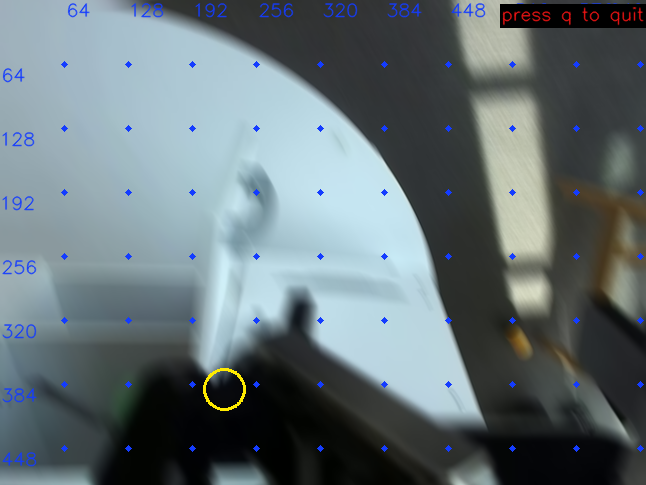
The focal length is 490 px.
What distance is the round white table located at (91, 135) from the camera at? about 64.9 centimetres
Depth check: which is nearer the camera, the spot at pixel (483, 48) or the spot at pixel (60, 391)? the spot at pixel (60, 391)
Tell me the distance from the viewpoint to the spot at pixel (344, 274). about 69.4 centimetres
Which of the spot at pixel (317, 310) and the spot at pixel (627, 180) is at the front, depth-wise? the spot at pixel (317, 310)
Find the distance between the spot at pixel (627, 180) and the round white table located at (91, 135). about 156.7 centimetres
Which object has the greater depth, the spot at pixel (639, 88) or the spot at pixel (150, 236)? the spot at pixel (639, 88)
